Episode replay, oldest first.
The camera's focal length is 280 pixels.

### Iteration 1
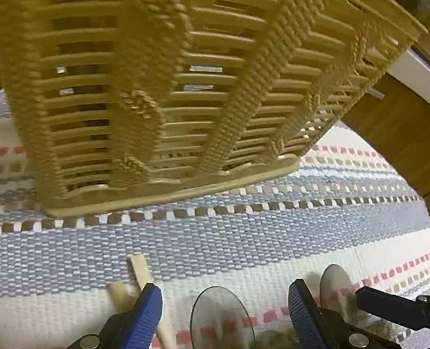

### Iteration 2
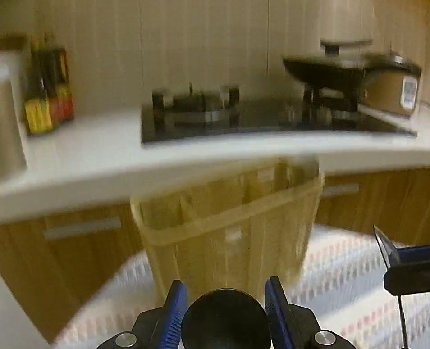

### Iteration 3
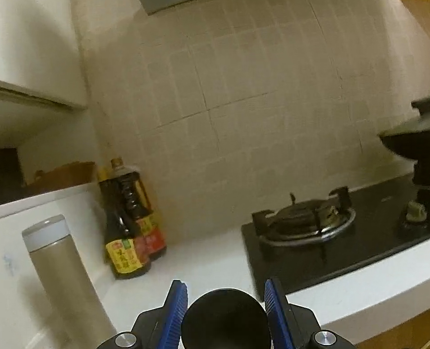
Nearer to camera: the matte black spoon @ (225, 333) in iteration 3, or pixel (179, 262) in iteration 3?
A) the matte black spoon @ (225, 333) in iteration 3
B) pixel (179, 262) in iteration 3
A
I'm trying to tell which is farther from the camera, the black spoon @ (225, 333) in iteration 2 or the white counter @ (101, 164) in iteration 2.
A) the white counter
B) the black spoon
A
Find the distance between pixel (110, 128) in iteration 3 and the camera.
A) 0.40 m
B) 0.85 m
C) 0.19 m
B
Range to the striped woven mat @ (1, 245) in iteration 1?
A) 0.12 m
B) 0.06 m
A
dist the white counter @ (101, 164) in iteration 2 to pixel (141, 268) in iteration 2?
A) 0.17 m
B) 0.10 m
A
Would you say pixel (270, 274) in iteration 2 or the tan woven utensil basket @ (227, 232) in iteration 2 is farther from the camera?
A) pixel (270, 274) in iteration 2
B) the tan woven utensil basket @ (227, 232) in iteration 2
A
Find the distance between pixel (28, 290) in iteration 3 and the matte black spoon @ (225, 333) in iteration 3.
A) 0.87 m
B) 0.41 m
B
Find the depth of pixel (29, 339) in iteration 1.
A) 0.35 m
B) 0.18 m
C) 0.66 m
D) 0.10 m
D
